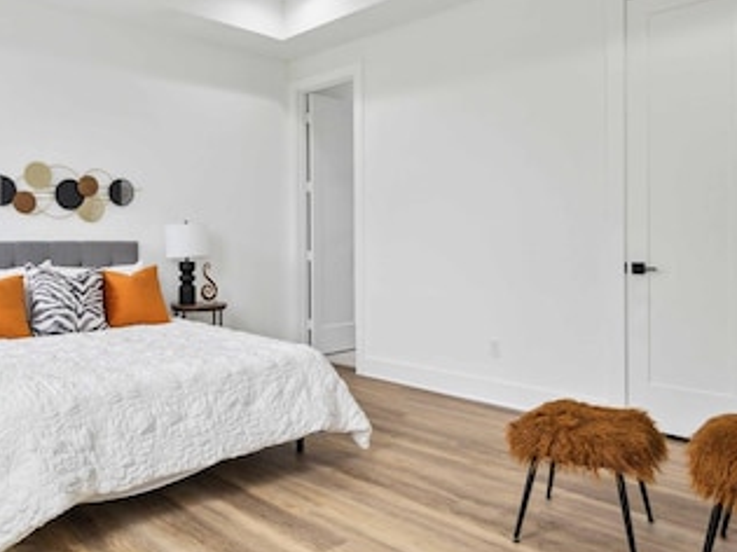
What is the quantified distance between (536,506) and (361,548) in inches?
32.2

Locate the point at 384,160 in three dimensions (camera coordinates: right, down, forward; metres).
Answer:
(0.09, -0.89, 4.96)

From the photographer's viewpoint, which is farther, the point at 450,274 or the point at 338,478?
the point at 450,274

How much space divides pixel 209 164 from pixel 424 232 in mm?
1769

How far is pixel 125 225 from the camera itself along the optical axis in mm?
4459

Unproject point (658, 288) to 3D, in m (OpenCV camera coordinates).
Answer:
(1.51, 0.06, 3.72)

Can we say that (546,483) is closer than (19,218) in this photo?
Yes

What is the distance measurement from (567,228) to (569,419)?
1.94 m

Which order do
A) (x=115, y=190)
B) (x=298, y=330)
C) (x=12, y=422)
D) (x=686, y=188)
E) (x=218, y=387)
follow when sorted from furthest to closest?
(x=298, y=330), (x=115, y=190), (x=686, y=188), (x=218, y=387), (x=12, y=422)

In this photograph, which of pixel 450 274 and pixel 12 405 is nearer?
pixel 12 405

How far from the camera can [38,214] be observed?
13.0 feet

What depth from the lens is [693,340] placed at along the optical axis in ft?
11.9

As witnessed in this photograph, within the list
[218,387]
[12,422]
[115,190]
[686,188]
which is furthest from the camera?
[115,190]

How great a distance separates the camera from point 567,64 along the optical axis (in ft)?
13.1

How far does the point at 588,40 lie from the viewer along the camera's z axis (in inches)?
154

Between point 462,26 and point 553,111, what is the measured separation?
36.6 inches

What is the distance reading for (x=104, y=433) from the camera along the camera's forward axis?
87.6 inches

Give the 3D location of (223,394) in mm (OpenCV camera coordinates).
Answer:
(-615, 487, 2629)

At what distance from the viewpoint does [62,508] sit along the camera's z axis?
205 cm

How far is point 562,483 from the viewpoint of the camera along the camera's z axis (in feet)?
9.98

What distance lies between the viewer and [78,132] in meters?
4.14

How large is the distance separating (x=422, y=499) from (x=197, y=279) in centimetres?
283

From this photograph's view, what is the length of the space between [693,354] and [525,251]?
1075 millimetres
